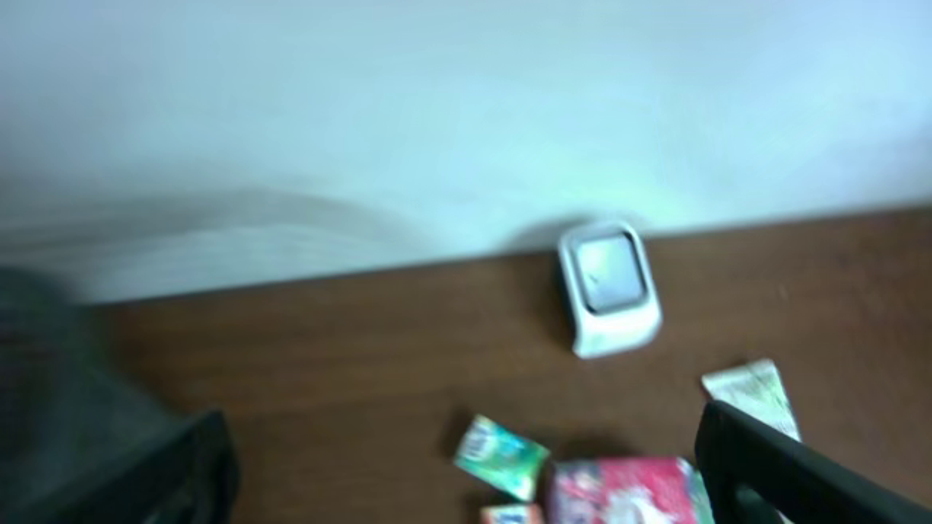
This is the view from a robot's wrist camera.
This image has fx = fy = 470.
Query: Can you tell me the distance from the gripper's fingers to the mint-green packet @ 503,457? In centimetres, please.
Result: 38
